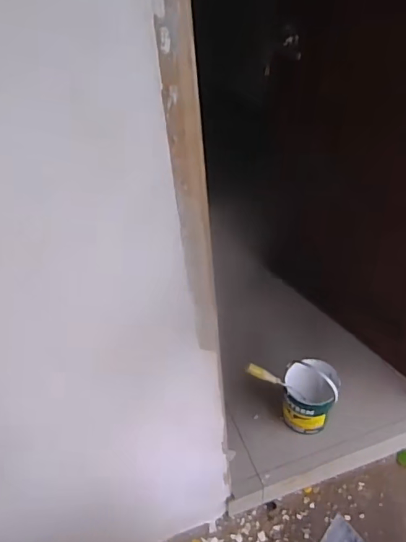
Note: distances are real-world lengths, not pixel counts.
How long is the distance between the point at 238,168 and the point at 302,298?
1.593ft

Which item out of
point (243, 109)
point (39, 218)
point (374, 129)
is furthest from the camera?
point (243, 109)

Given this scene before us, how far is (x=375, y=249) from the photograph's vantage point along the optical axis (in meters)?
1.42

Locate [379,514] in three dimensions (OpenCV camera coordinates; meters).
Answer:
(0.585, 0.803, 1.443)

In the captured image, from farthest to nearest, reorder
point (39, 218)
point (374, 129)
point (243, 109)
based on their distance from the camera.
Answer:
point (243, 109)
point (374, 129)
point (39, 218)

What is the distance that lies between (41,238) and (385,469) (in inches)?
51.49

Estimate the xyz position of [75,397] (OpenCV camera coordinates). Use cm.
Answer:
(-37.1, 37.2, 132.7)

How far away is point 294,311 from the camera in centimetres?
163.5

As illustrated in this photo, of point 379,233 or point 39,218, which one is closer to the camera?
point 39,218

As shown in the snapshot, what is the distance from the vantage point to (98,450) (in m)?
1.34

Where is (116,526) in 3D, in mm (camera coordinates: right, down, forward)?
(-261, 770, 1316)

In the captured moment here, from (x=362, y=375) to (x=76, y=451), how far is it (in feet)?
3.17

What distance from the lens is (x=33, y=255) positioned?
1.21 metres

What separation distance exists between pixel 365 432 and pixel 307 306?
0.47m

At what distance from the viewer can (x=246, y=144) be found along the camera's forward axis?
4.998ft

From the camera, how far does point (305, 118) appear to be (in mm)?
1426

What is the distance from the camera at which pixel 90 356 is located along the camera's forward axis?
134.6 cm

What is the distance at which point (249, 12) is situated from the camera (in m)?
1.38

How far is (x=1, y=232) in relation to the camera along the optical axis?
1.14 meters

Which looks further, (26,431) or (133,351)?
(133,351)

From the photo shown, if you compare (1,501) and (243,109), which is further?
(243,109)

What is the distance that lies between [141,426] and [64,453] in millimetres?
243

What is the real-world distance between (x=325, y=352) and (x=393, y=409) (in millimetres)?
293
